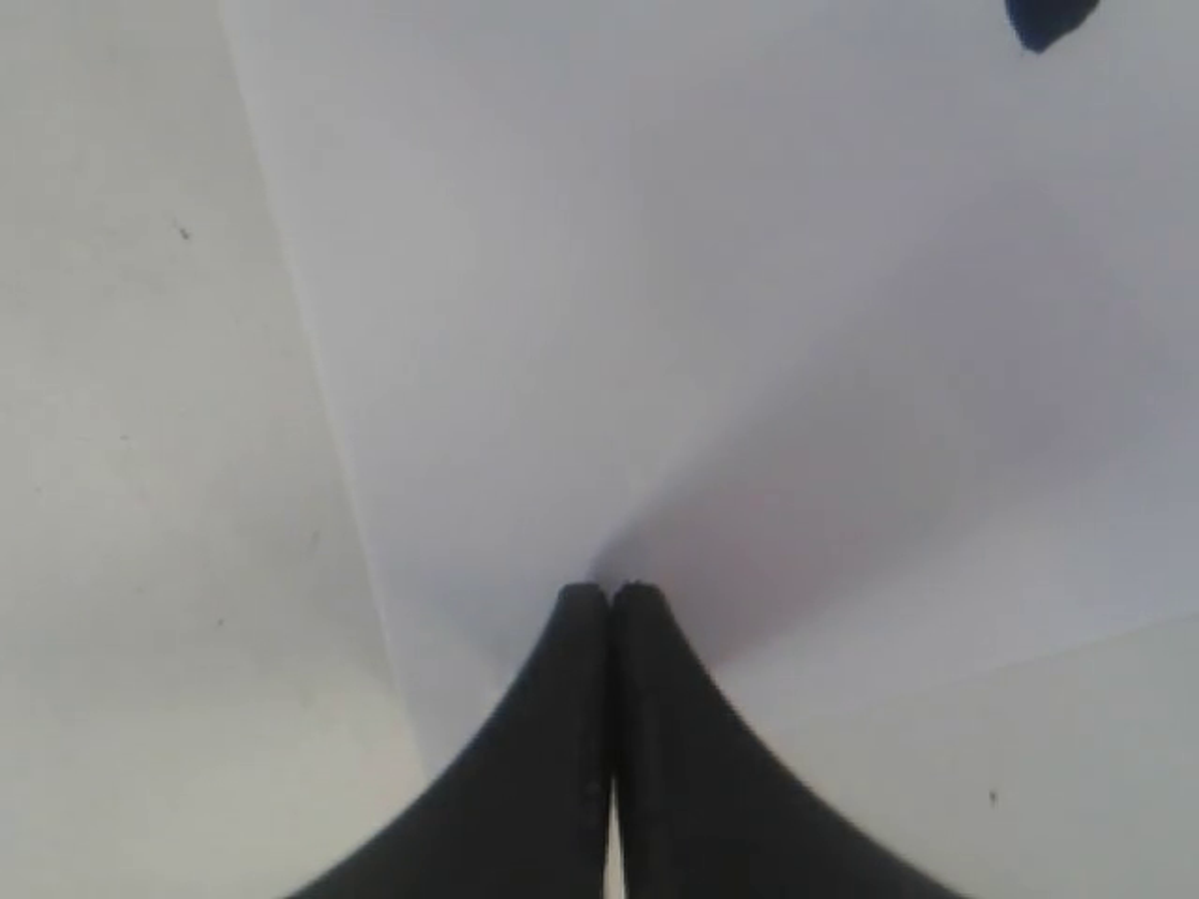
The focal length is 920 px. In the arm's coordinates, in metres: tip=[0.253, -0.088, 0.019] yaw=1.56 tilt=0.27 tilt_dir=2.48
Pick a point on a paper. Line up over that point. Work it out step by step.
Paper: at (784, 313)
Going straight down, the gripper lands at: (599, 634)
Gap right in the picture ≈ 0.026 m
Gap up in the picture ≈ 0.043 m
Picture right, in the arm's axes = (cos(yaw), sin(yaw)) = (cos(1.56), sin(1.56)) = (0.011, 1.000)
Picture up, in the arm's axes = (-sin(yaw), cos(yaw)) = (-1.000, 0.011)
Move = gap right · picture right + gap up · picture up = 0.026 · (0.011, 1.000) + 0.043 · (-1.000, 0.011) = (-0.043, 0.026) m
Goal = tip + move = (0.253, -0.088) + (-0.043, 0.026) = (0.210, -0.062) m
Distance to move = √((-0.043)² + 0.026²) = 0.050 m
Lined up before moving (within 0.02 m)? 0.050 ≥ 0.02, so no
